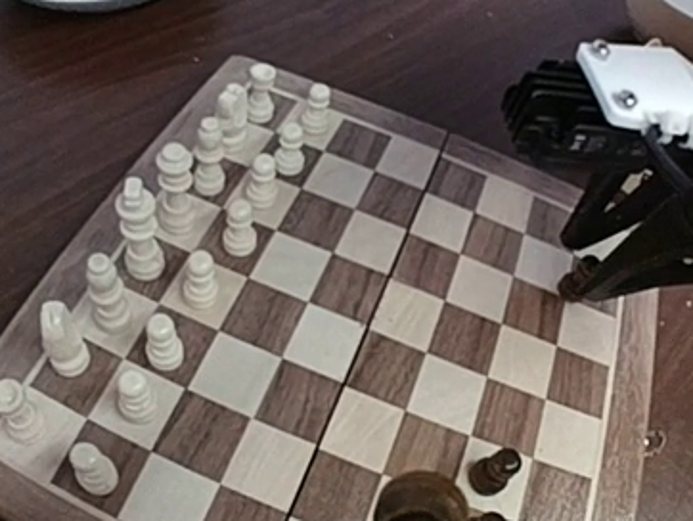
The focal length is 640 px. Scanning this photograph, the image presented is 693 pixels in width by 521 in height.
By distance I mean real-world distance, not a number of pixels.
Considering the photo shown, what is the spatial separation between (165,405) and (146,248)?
0.07m

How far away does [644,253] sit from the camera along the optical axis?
0.25 meters

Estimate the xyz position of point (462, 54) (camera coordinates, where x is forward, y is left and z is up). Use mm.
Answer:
(466, -87, 156)

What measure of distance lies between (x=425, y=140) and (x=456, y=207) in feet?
0.17

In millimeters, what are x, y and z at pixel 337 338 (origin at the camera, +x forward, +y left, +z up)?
(282, 4, -34)

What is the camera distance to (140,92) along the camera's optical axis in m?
0.39

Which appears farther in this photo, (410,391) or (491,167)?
(491,167)

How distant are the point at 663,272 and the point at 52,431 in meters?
0.27

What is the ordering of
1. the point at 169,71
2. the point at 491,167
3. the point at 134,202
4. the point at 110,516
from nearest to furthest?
the point at 110,516, the point at 134,202, the point at 491,167, the point at 169,71

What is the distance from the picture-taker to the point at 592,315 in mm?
312

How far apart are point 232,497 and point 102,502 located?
5.0cm

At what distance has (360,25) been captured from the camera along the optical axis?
467 millimetres

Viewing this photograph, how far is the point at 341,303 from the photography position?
0.960 feet

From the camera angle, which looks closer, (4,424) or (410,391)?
(4,424)

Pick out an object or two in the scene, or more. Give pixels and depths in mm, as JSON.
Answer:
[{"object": "board", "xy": [332, 334], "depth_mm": 283}]

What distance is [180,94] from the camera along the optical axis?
1.283 feet

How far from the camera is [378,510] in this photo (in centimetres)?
10.4

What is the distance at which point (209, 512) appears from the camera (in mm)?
228
